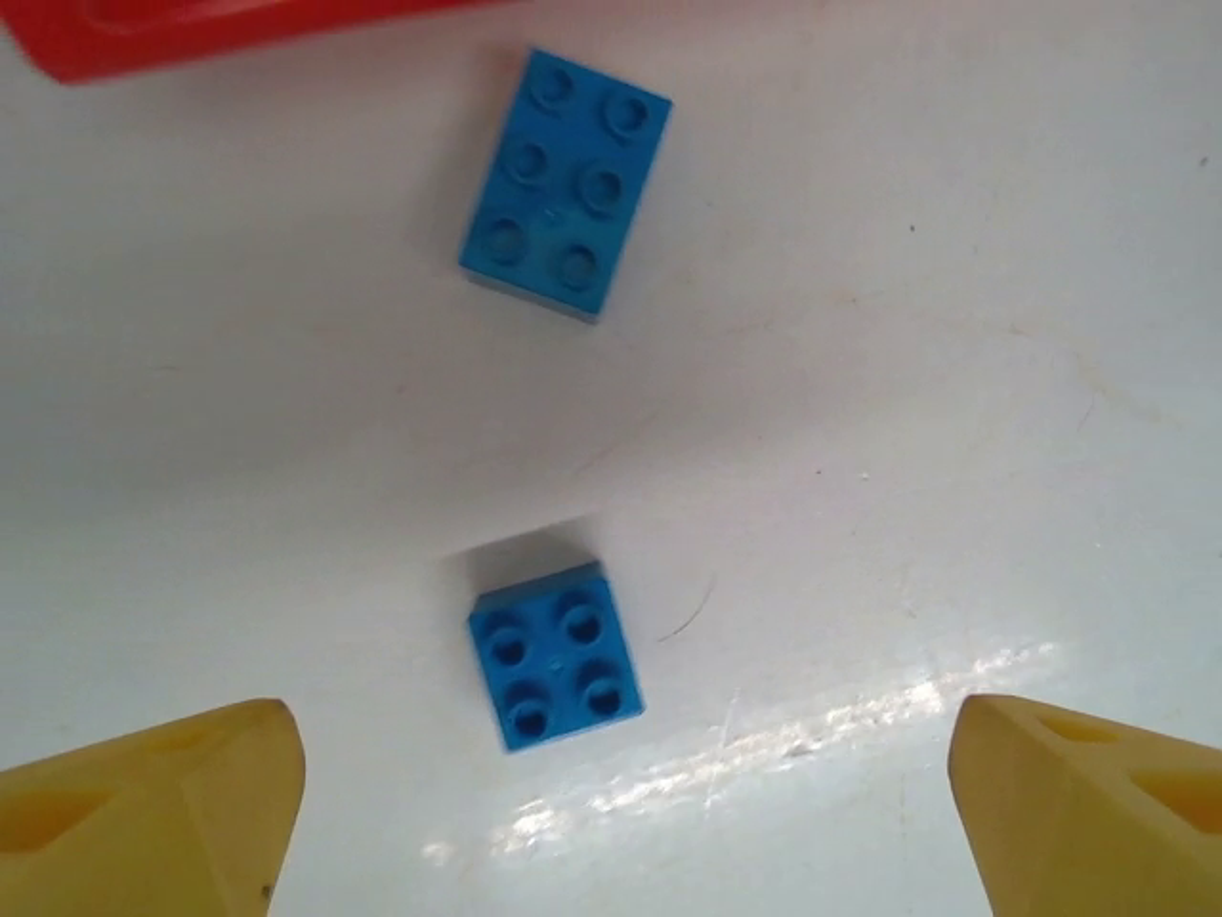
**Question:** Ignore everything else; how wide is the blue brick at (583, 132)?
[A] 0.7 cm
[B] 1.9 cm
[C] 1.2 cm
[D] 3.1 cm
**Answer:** D

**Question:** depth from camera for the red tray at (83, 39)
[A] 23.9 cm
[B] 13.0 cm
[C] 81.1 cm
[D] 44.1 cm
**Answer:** B

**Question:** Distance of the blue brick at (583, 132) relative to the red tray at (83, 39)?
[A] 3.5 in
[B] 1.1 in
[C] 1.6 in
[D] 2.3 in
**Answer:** A

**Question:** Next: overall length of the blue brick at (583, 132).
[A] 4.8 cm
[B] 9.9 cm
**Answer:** A

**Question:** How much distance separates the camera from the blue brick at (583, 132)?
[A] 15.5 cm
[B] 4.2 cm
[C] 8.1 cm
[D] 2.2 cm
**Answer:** A

